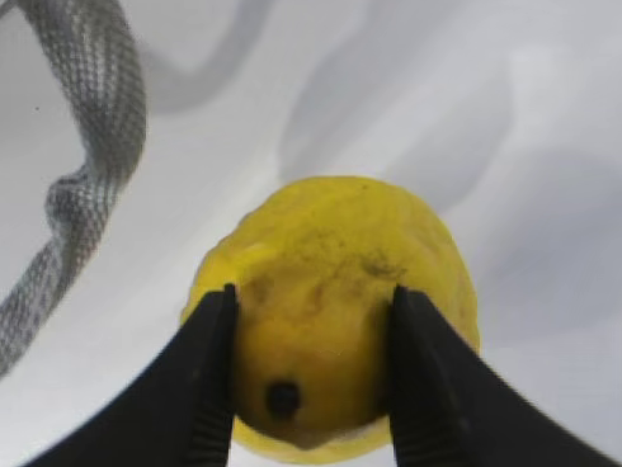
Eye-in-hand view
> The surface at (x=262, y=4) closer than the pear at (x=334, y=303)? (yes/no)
No
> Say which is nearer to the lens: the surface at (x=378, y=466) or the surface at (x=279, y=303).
the surface at (x=279, y=303)
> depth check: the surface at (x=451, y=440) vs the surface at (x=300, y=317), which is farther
The surface at (x=300, y=317) sits farther back.
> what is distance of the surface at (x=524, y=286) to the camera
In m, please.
Somewhere near 0.235 m.
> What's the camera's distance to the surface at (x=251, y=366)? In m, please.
Its depth is about 0.103 m.
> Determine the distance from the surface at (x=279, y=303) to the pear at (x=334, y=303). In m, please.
Looks like 0.009 m.
